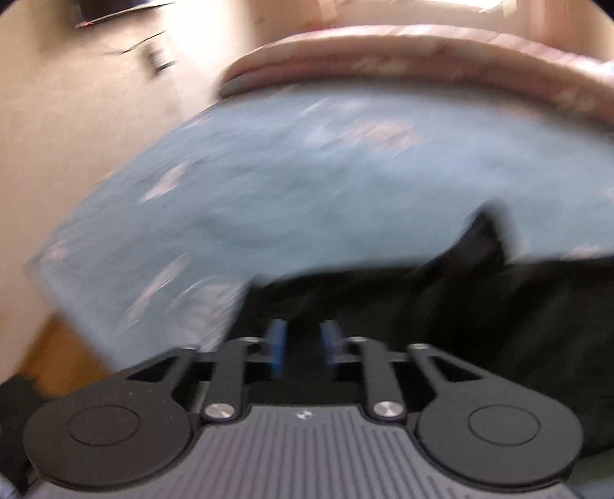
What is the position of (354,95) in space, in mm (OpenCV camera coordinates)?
(155, -529, 772)

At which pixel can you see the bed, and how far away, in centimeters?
[307, 184], 43.6 centimeters

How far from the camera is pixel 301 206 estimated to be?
1.312ft

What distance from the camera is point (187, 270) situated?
34.1cm

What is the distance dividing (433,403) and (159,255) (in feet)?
1.310

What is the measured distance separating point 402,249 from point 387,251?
18 millimetres

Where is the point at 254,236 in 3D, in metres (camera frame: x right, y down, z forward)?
(-0.065, -0.039, 0.369)

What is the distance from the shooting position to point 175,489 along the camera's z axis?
3.7 centimetres

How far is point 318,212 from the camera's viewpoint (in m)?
0.384

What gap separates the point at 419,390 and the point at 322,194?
0.366m

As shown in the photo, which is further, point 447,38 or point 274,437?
point 447,38

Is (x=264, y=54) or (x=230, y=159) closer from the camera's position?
(x=230, y=159)

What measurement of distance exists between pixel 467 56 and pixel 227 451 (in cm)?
114.6

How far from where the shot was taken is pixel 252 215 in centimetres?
40.4

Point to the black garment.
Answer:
(441,307)

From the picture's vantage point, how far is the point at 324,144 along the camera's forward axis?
53.1 cm

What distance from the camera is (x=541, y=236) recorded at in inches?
10.98

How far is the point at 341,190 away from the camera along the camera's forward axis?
41.2 centimetres

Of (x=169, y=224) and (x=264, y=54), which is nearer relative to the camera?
(x=169, y=224)
